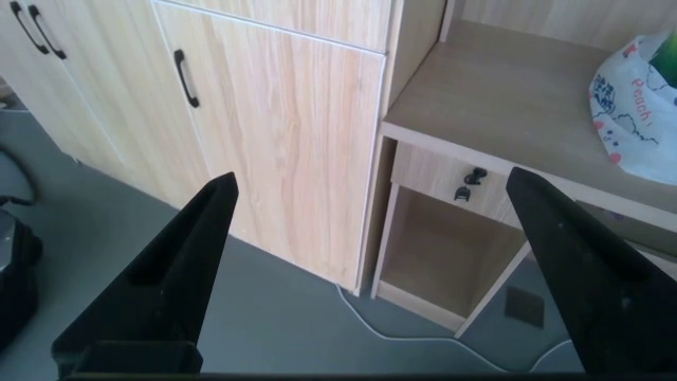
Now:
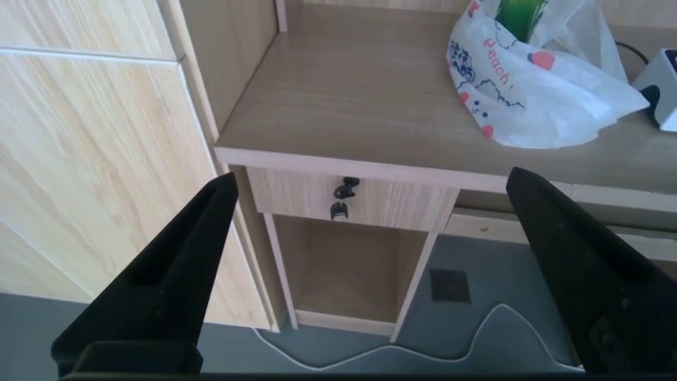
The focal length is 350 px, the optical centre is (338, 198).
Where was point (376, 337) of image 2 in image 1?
[442, 328]
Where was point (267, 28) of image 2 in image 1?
[432, 36]
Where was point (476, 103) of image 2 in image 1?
[609, 132]
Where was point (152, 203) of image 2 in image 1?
[313, 155]
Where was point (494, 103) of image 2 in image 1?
[628, 135]
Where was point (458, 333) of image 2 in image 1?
[523, 351]
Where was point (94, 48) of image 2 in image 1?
[330, 35]
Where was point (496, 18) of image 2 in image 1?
[650, 62]
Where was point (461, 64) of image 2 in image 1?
[603, 96]
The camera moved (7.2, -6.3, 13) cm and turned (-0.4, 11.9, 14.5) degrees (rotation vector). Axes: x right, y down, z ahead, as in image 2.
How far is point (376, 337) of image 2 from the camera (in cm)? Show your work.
In image 1: (442, 328)
Lens distortion: small
With the camera's turn undone = (442, 328) rotated by (0.4, -11.9, -14.5) degrees = (394, 299)
Shift in y = 299 - 337 = -38 px
Pixels from centre = 299 - 198 = 101 px
Depth = (focal length * move down - pixels from centre * move ahead) / shift = (350 * (-6.3) - 101 * 13) / (-38) = (-2205 - 1313) / (-38) = -3518 / (-38) = 92.6 cm
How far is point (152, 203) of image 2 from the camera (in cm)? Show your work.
In image 1: (313, 155)
Lens distortion: small
With the camera's turn undone = (313, 155) rotated by (0.4, -11.9, -14.5) degrees = (228, 168)
Shift in x = 228 - 152 = 76 px
Pixels from centre = 228 - 338 = -110 px
Depth = (focal length * move right - pixels from centre * move ahead) / shift = (350 * 7.2 - (-110) * 13) / 76 = (2520 - (-1430)) / 76 = 3950 / 76 = 52.0 cm
